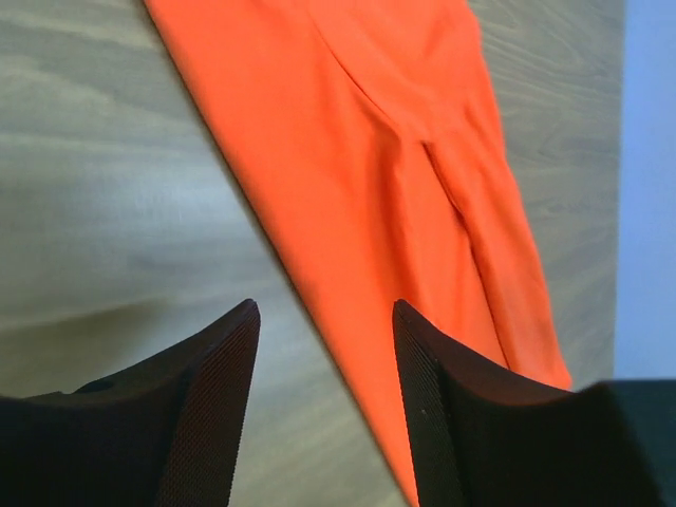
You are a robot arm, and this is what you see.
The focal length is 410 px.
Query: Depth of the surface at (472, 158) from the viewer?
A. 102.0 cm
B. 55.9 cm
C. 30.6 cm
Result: C
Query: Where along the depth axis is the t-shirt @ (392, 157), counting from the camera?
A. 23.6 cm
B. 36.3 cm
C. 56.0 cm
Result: A
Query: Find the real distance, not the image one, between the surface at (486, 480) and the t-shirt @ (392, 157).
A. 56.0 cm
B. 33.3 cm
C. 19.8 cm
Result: C
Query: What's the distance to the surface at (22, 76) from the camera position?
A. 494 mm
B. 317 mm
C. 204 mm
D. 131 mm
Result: D
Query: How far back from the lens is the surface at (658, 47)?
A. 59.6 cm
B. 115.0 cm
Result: A
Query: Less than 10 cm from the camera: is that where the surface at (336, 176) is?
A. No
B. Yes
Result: A
